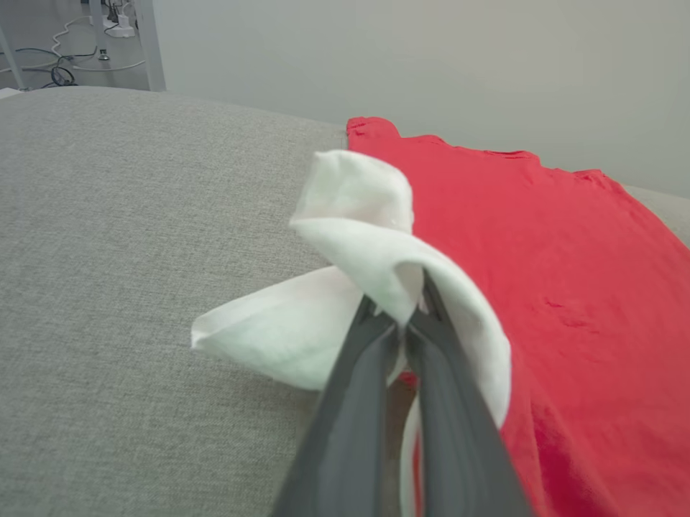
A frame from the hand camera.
### Please tell me whether the spot at pixel (624,360) or the spot at pixel (646,81) is farther from the camera.
The spot at pixel (646,81).

### Please tell me whether the spot at pixel (653,281) or the spot at pixel (585,485) is farther from the camera.
The spot at pixel (653,281).

### Please tell me whether the spot at pixel (581,112) or the spot at pixel (12,245) is farther from the camera.
The spot at pixel (581,112).

### If you measured straight from the spot at pixel (581,112) to the spot at pixel (646,81) with a ruler, what would you get? Roughly is fine.
Around 4 inches.

### depth of the spot at pixel (136,67)
Roughly is fine.
Around 52 inches.

### How far would I have to move to get from the spot at pixel (585,485) to the spot at pixel (624,360) in a straight line? Roughly is fine.
Around 3 inches.

